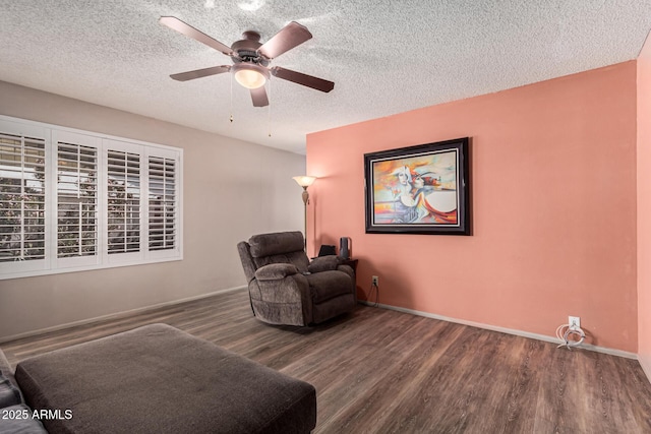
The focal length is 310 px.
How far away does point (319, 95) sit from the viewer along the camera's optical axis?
3330 mm

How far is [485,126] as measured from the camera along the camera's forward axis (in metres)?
3.29

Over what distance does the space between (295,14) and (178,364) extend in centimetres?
215

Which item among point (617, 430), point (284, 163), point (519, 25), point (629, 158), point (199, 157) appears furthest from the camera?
point (284, 163)

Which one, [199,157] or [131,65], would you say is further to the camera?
[199,157]

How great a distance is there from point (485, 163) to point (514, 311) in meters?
1.54

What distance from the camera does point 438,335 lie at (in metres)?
3.08

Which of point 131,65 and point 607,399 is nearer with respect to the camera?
point 607,399

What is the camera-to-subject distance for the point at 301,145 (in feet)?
18.8

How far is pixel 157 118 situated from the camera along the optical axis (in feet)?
13.5

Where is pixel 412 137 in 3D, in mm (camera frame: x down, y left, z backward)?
(-974, -1068, -3807)

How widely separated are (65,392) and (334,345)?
2.02m

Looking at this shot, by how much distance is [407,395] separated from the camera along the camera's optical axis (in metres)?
2.04

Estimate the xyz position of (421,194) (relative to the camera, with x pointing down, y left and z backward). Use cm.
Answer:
(-26, -113, -366)

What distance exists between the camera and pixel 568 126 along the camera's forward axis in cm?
284

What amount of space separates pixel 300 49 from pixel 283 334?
103 inches

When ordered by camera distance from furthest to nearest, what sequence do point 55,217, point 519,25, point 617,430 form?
point 55,217 → point 519,25 → point 617,430

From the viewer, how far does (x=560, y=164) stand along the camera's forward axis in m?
2.87

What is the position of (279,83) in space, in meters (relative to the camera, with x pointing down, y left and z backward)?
(-1.32, 0.46, -3.06)

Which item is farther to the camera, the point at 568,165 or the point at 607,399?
the point at 568,165

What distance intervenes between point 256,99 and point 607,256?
3.28 m

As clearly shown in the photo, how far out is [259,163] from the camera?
18.3ft

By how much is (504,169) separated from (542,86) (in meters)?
0.82
